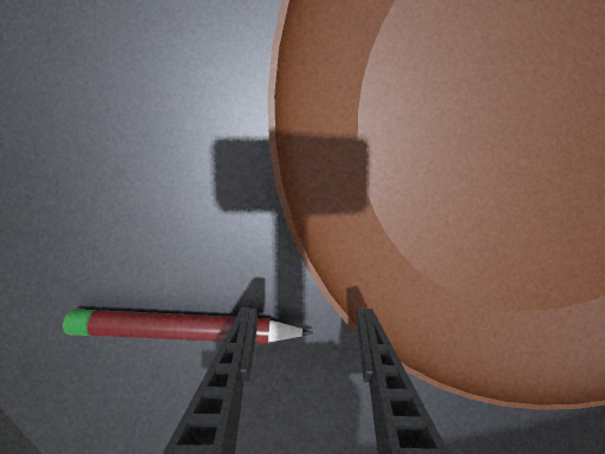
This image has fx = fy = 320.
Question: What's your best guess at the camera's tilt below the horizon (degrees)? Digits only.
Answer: 78

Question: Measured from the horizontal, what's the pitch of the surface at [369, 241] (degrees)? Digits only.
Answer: 20

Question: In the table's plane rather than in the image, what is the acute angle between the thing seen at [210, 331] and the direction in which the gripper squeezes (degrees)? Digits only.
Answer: 3

